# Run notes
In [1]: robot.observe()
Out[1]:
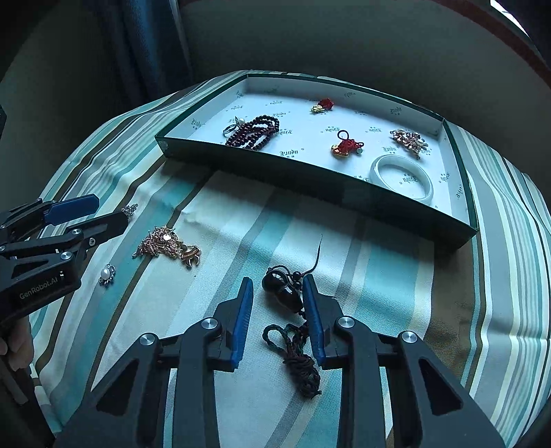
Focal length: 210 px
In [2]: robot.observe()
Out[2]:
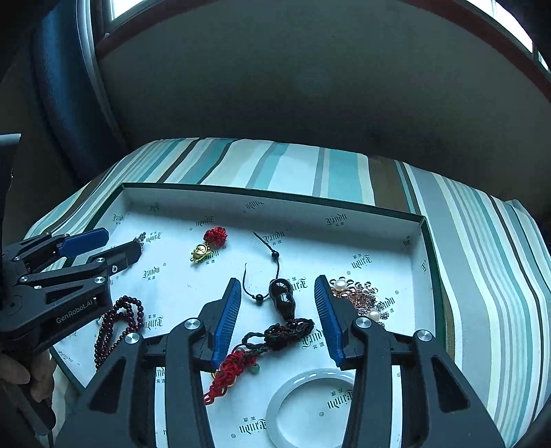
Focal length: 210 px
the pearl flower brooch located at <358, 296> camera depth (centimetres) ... 13
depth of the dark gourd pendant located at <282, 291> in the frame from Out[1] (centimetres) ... 12
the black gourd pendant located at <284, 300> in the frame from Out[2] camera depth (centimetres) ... 14
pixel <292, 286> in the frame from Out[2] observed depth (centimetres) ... 15
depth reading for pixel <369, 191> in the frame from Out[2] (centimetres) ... 24
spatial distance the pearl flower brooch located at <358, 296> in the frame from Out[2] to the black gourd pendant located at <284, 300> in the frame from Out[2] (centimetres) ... 5
